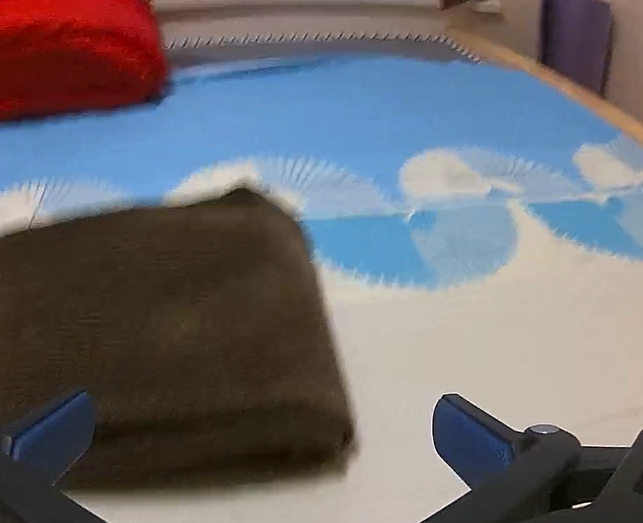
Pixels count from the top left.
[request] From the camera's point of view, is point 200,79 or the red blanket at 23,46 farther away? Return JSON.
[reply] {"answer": "point 200,79"}
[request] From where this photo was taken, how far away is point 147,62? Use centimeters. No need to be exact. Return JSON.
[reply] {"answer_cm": 93}
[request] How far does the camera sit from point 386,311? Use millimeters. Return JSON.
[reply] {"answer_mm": 470}
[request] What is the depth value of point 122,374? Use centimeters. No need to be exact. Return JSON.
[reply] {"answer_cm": 34}
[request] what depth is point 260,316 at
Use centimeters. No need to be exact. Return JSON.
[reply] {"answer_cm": 41}
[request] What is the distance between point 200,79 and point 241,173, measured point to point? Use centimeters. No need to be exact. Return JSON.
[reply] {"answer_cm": 51}
